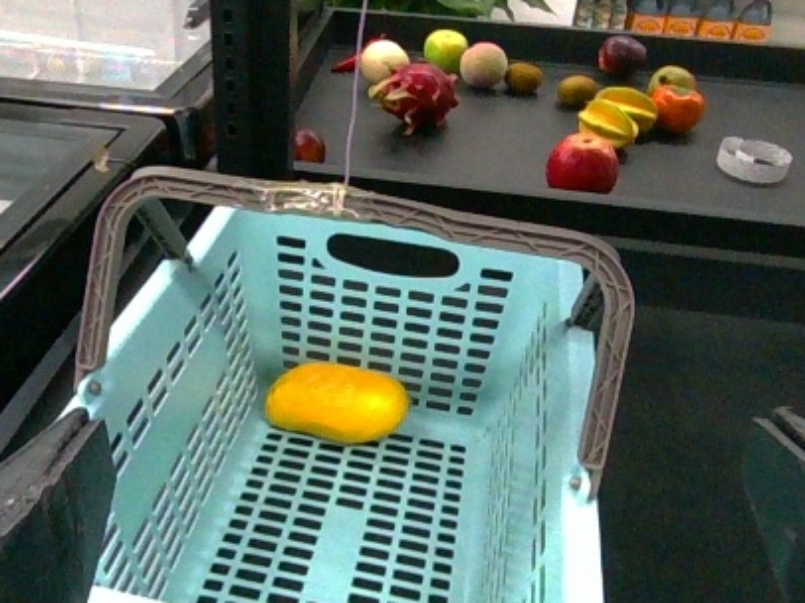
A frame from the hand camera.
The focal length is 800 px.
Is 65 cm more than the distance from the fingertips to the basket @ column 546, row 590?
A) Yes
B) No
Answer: A
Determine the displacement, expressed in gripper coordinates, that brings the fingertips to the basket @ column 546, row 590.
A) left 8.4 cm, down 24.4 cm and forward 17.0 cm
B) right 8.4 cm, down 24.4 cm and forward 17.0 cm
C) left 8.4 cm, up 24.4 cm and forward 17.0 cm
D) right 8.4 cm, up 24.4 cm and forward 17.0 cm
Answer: B
